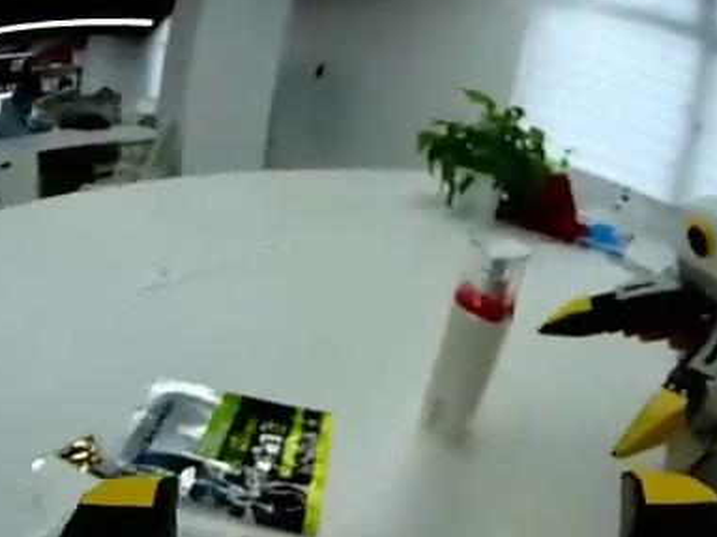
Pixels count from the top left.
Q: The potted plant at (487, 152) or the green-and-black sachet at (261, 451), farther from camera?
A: the potted plant
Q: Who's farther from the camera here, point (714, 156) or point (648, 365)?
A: point (714, 156)
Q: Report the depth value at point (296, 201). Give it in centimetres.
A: 93.7 cm
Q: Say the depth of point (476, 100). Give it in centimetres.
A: 105.5 cm
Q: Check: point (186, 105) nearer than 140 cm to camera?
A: no
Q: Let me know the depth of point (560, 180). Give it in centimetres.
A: 102.5 cm
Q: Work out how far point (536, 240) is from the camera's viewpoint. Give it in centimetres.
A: 98.4 cm
